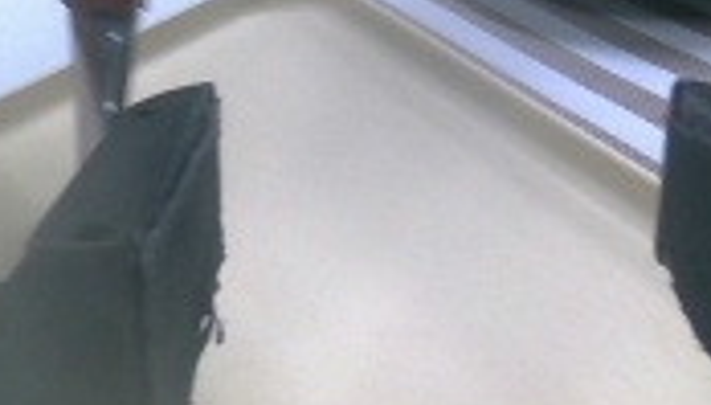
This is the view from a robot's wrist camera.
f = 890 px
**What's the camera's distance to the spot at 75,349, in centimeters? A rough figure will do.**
The spot at 75,349 sits about 8cm away.

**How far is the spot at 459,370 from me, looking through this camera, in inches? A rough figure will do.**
About 8in.

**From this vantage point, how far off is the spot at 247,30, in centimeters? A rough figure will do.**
I'd say 31cm.

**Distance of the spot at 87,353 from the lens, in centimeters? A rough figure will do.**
Maybe 8cm.

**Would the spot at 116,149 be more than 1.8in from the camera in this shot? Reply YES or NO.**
YES

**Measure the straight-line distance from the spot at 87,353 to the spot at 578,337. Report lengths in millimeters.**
148mm or so.

